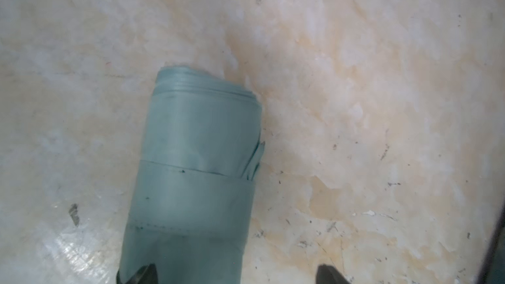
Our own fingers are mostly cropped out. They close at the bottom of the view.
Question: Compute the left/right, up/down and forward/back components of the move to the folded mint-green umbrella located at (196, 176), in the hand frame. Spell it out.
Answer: Left two centimetres, up three centimetres, forward three centimetres

